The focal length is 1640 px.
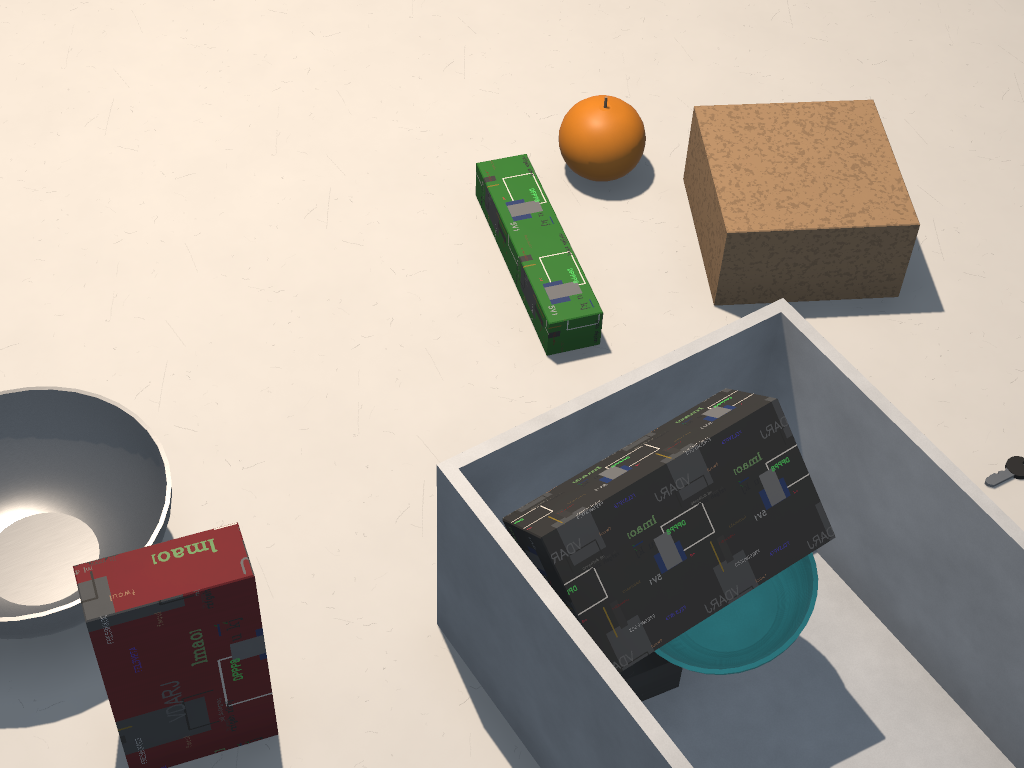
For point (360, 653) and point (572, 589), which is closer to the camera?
point (572, 589)

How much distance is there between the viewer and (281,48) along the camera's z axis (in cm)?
147.5

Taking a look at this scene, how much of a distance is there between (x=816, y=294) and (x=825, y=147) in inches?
4.59

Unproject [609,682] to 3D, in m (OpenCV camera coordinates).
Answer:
(0.051, 0.157, 0.860)

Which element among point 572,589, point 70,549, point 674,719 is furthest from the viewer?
point 70,549

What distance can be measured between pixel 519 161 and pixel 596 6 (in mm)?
276

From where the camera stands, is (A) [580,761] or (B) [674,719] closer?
(A) [580,761]

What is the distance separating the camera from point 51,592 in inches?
42.57

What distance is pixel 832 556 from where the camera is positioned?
1.11 meters

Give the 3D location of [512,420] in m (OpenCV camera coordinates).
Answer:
(0.000, 0.027, 1.197)

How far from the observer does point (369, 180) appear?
1363mm

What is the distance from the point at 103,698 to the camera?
3.397 ft

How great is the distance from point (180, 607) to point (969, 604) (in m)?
0.47

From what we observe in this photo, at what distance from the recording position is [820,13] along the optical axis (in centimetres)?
153.6

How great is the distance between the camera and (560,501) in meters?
0.94

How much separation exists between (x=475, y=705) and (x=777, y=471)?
9.89 inches

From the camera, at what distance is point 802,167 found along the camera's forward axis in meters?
1.27
